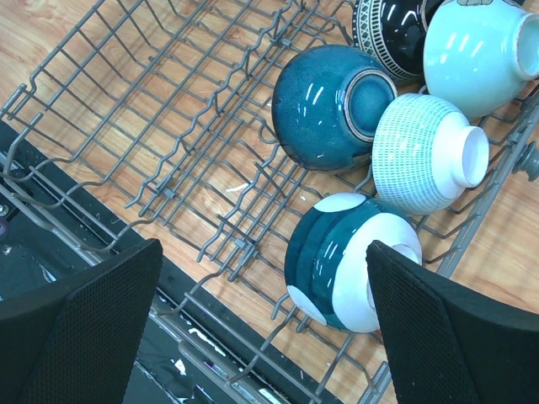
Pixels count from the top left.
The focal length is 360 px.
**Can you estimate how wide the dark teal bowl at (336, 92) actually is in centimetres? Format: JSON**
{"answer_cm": 9.6}

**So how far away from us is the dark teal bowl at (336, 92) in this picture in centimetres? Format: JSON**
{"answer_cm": 29.1}

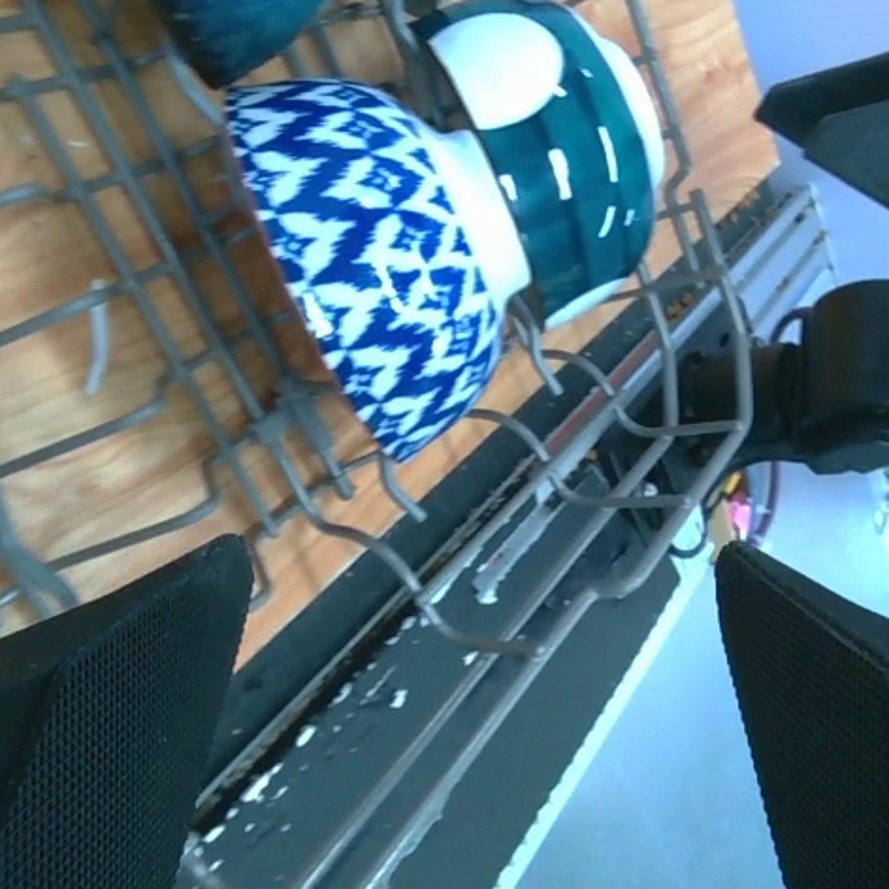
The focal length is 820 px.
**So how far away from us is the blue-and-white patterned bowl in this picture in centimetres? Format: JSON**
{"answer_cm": 19.3}

